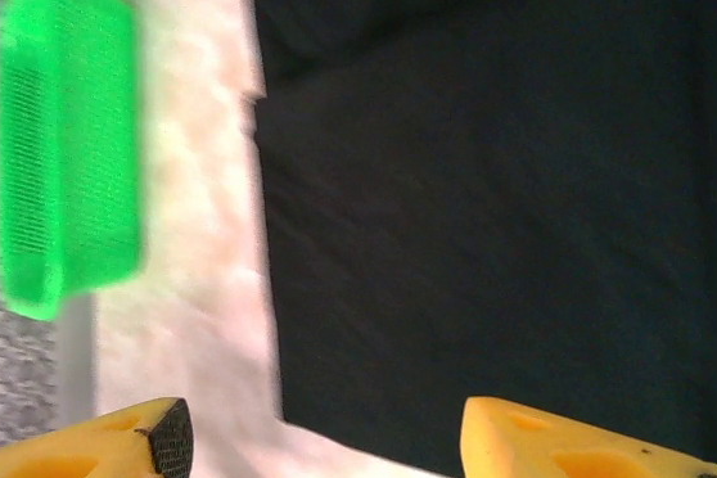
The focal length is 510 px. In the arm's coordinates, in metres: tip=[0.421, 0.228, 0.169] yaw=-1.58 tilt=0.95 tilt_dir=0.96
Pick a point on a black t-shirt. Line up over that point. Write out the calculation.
Black t-shirt: pixel (492, 136)
Where the gripper would land: (620, 329)
Offset right in the picture ≈ -0.052 m
Offset up in the picture ≈ 0.083 m
Picture right, in the arm's axes = (cos(yaw), sin(yaw)) = (cos(-1.58), sin(-1.58)) = (-0.009, -1.000)
Picture up, in the arm's axes = (-sin(yaw), cos(yaw)) = (1.000, -0.009)
Move = offset right * picture right + offset up * picture up = -0.052 * (-0.009, -1.000) + 0.083 * (1.000, -0.009) = (0.083, 0.051) m
Target = tip + move = (0.421, 0.228) + (0.083, 0.051) = (0.504, 0.279) m
Length of the move = sqrt(0.083^2 + 0.051^2) = 0.097 m
Lined up before the move (within 0.02 m)? 0.097 >= 0.02, so no
